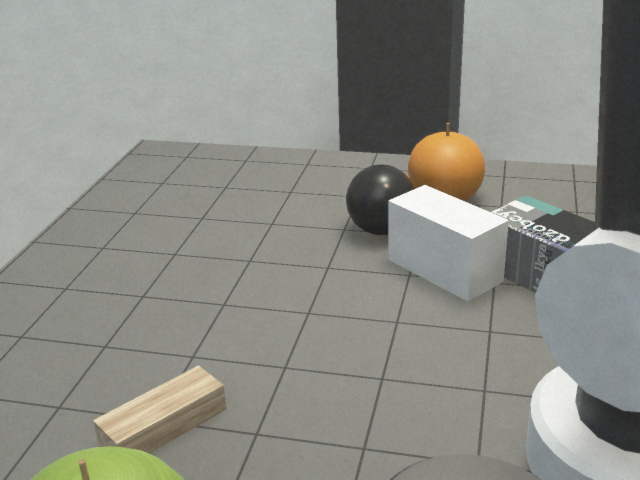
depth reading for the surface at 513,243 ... 55 cm.
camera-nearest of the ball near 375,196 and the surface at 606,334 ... The surface at 606,334.
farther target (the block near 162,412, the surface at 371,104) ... The surface at 371,104.
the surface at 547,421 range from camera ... 39 cm.
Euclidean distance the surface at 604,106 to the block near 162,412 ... 26 cm.
